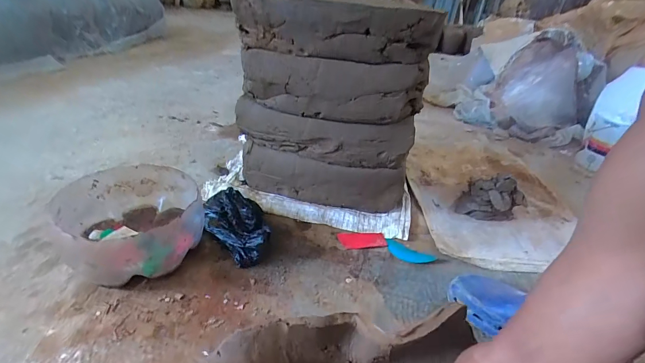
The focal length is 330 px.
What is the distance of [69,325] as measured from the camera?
518 millimetres

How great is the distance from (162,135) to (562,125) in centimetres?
151.4

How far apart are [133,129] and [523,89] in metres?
1.566

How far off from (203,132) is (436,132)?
0.922 meters

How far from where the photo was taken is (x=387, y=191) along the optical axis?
813 millimetres

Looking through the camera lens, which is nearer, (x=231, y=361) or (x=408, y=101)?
(x=231, y=361)

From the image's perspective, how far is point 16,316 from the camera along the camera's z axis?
52.2 centimetres

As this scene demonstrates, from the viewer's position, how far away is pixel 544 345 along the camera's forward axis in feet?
0.830

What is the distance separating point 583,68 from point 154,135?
169.2cm

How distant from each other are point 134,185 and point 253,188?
282 millimetres

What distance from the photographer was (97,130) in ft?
3.580

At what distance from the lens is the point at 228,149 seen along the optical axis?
1110mm

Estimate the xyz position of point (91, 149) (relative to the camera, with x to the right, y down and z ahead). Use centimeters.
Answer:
(-70.3, -9.7, 100.4)

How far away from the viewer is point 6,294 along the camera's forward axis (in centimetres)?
55.0

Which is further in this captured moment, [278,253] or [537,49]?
[537,49]

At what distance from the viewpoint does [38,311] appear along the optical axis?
532 millimetres

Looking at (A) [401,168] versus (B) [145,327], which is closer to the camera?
(B) [145,327]

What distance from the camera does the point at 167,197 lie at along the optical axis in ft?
2.443

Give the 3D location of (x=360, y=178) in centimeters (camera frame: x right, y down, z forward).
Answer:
(8.8, -0.7, 77.2)

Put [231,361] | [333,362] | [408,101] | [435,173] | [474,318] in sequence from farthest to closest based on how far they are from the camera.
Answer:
[435,173] → [408,101] → [474,318] → [333,362] → [231,361]

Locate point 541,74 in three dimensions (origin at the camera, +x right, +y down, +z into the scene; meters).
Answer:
(0.941, -0.456, 1.414)

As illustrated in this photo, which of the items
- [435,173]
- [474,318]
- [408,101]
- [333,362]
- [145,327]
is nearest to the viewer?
[333,362]

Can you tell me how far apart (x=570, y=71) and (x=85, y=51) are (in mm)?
2425
